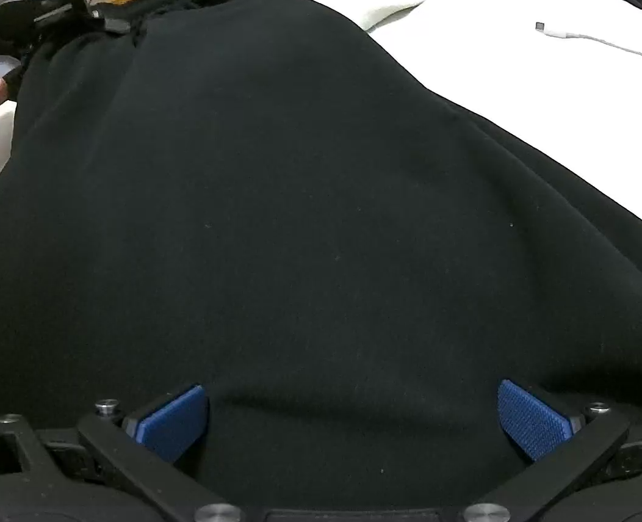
[INFO] the spot at pixel (486, 201) behind the spot at pixel (623, 312) (depth) (inches): 1.6
[INFO] the spot at pixel (168, 480) z distance from camera (inches): 2.5
[INFO] viewer distance to the spot at pixel (380, 394) (inches): 4.7
[INFO] dist the spot at pixel (380, 394) to the spot at pixel (61, 61) (inches): 14.2
[INFO] the spot at pixel (211, 281) z-depth (inches): 5.9
[INFO] which farther the spot at pixel (61, 61) vs the spot at pixel (398, 323): spot at pixel (61, 61)
